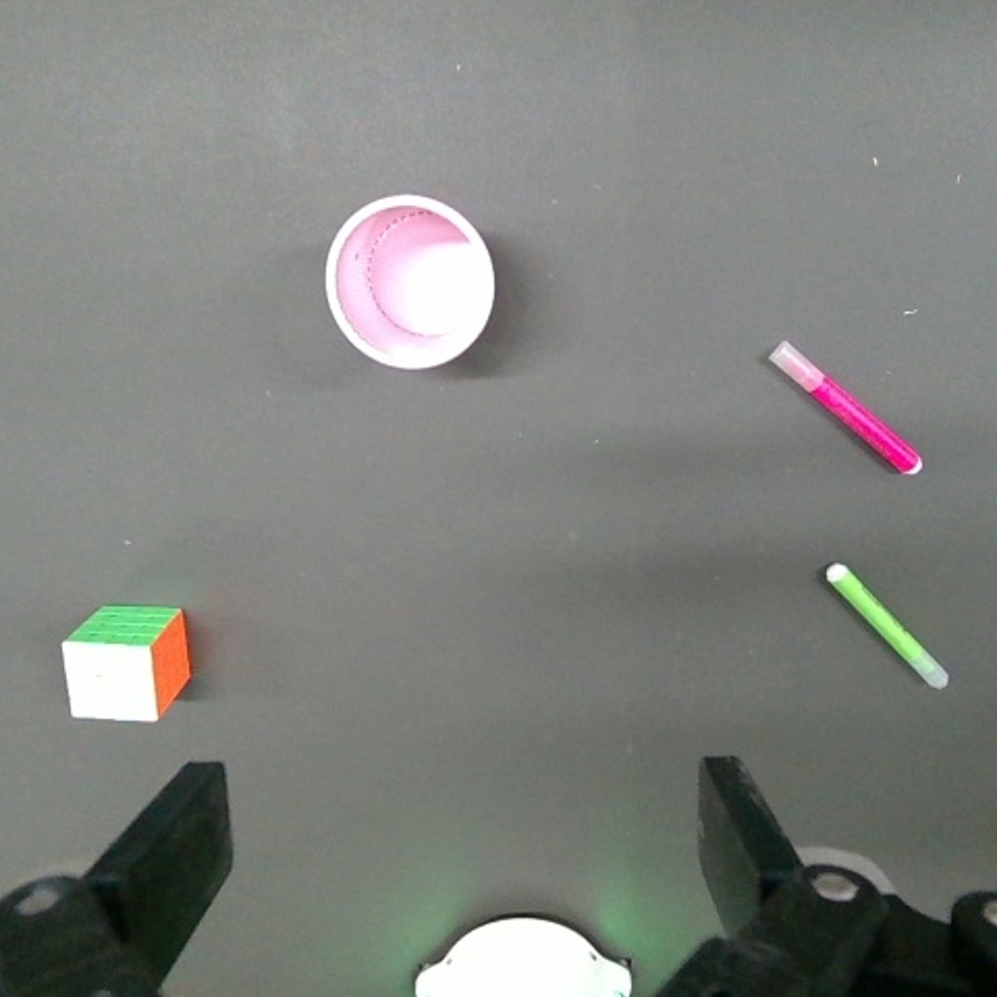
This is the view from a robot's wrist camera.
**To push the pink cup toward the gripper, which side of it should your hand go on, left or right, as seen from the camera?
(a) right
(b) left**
(b)

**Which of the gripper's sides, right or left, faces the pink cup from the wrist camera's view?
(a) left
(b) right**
(a)

